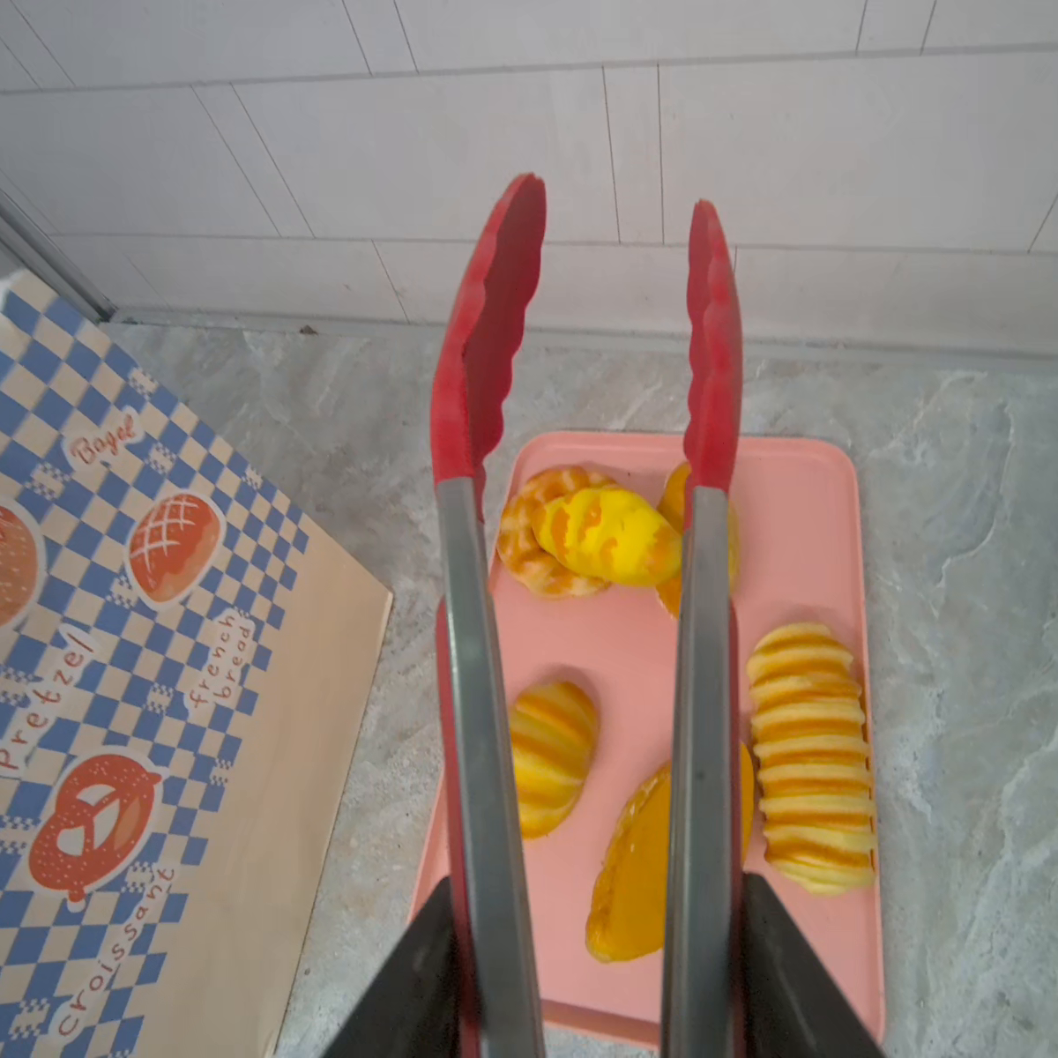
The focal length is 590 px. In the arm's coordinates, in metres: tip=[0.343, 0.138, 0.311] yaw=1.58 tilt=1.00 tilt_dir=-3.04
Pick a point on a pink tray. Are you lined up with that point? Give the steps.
Pink tray: pixel (603, 641)
Going straight down, the gripper lands at: (662, 932)
Offset right in the picture ~ -0.033 m
Offset up in the picture ~ 0.168 m
Picture right, in the arm's axes = (cos(yaw), sin(yaw)) = (cos(1.58), sin(1.58)) = (-0.009, 1.000)
Picture up, in the arm's axes = (-sin(yaw), cos(yaw)) = (-1.000, -0.009)
Move = offset right * picture right + offset up * picture up = -0.033 * (-0.009, 1.000) + 0.168 * (-1.000, -0.009) = (-0.168, -0.035) m
Target = tip + move = (0.343, 0.138) + (-0.168, -0.035) = (0.175, 0.103) m
Distance to move = sqrt((-0.168)**2 + (-0.035)**2) = 0.172 m
Lined up (within 0.02 m)? 0.172 >= 0.02, so no
